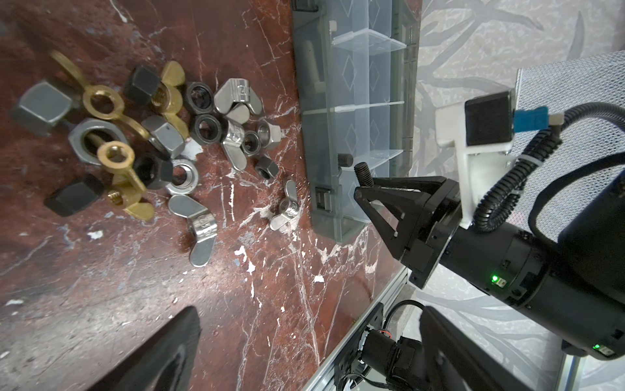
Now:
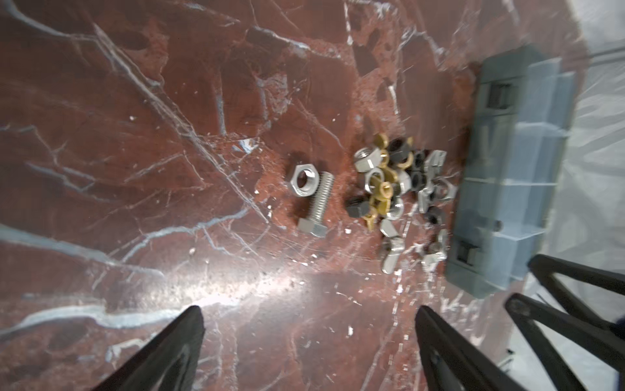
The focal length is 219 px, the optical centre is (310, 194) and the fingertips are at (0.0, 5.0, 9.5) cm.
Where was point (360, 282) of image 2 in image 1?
[170, 290]
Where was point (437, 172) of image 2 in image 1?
[252, 111]
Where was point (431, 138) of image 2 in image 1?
[228, 63]
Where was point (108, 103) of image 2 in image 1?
out of view
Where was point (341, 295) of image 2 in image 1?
[133, 324]
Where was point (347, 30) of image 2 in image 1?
out of view
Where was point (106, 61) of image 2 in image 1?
out of view
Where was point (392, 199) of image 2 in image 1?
[155, 166]
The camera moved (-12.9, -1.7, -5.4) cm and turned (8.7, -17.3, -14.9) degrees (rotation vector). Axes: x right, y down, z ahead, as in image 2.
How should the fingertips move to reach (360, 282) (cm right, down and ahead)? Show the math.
Same point in image 1: (170, 290)
Lens distortion: small
Without the rotation = (170, 290) rotated by (-8.7, 17.3, 14.9) degrees = (223, 286)
Shift in x = 223 − 360 = -137 px
Pixels from centre = 223 − 310 = -87 px
Depth = (focal length × move right − pixels from centre × move ahead) / shift = (219 × (-12.9) − (-87) × (-5.4)) / (-137) = (-2825.1 − 469.8) / (-137) = -3294.9 / (-137) = 24.1 cm
Right of the camera ≈ 5.5 cm
Down from the camera ≈ 9.0 cm
Offset = (right, down, depth) − fingertips = (5.5, 9.0, 24.1) − (0.0, 5.0, 9.5) = (5.5, 4.0, 14.6) cm
Would closing now pinch that exact spot? no
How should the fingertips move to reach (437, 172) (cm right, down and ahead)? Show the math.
Same point in image 1: (252, 111)
Lens distortion: small
Without the rotation = (252, 111) rotated by (-8.7, 17.3, 14.9) degrees = (337, 145)
Shift in x = 337 − 437 = -100 px
Pixels from centre = 337 − 310 = 27 px
Depth = (focal length × move right − pixels from centre × move ahead) / shift = (219 × (-12.9) − 27 × (-5.4)) / (-100) = (-2825.1 − (-145.8)) / (-100) = -2679.3 / (-100) = 26.8 cm
Right of the camera = (x − centre x) × depth / focal length = (437 − 310) × 26.8 / 219 = 15.5 cm
Down from the camera = (y − centre y) × depth / focal length = (172 − 194) × 26.8 / 219 = -2.7 cm
Offset = (right, down, depth) − fingertips = (15.5, -2.7, 26.8) − (0.0, 5.0, 9.5) = (15.5, -7.7, 17.3) cm
Would closing now pinch that exact spot? no
